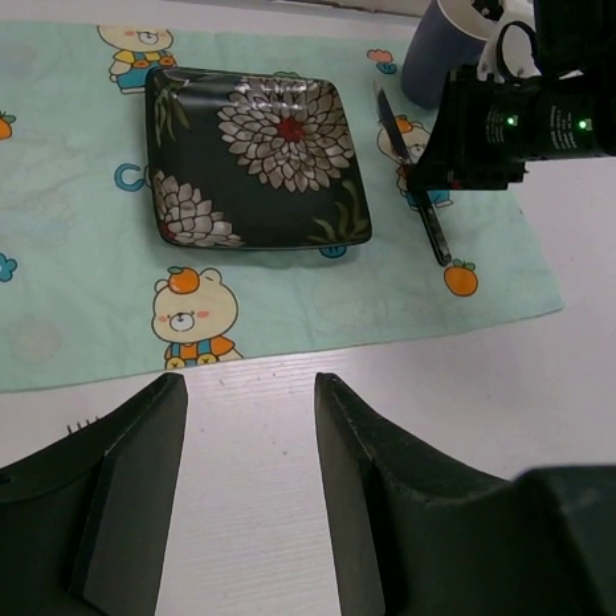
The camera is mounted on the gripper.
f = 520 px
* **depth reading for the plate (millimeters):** 485
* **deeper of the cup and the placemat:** cup
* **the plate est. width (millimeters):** 195
